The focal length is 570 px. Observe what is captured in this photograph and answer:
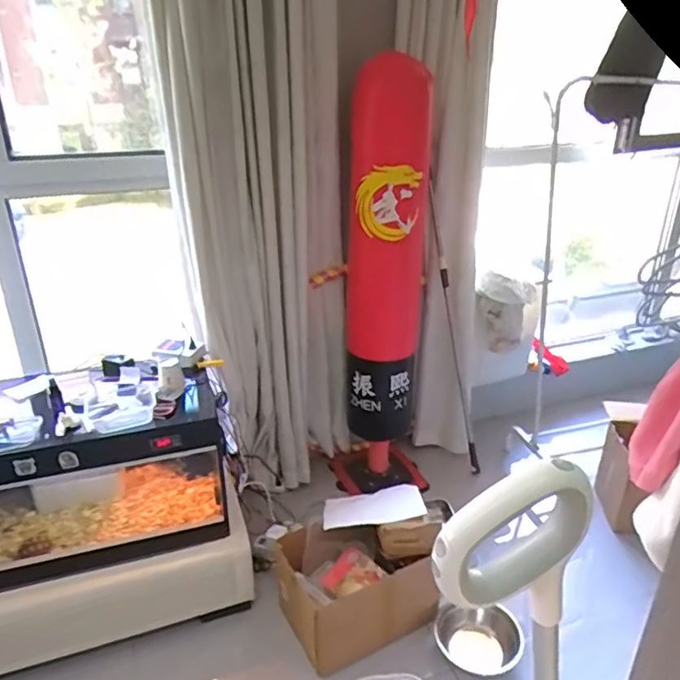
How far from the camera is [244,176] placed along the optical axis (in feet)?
5.57

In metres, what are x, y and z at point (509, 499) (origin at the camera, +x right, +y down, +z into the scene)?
(0.145, 0.136, 0.491)

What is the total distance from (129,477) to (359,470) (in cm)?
86.0

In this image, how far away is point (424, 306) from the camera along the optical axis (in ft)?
6.58

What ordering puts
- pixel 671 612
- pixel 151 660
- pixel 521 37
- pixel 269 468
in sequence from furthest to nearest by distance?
1. pixel 269 468
2. pixel 521 37
3. pixel 151 660
4. pixel 671 612

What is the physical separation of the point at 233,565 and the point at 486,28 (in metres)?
1.68

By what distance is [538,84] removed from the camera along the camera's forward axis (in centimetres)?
189.6

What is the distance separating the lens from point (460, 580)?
1.625 ft

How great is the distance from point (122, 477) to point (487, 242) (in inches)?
55.42

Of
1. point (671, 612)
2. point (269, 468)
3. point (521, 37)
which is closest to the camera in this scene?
point (671, 612)

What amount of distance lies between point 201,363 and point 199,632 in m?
0.73

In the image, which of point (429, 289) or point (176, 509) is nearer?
point (176, 509)

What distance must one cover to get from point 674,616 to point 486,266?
146.1 centimetres

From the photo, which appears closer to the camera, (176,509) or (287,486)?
(176,509)

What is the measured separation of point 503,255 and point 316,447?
0.98 metres

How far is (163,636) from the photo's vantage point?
1.55 metres

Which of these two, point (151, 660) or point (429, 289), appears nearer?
point (151, 660)

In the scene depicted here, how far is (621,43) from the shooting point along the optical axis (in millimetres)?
1587

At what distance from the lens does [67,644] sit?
1425 millimetres

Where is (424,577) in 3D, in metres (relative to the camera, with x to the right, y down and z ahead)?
(0.213, 0.603, 1.456)

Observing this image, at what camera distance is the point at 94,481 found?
1.62 metres

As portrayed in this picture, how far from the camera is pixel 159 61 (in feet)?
4.89

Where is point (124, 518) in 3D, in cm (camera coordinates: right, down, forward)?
(-59.3, 49.2, 158.3)
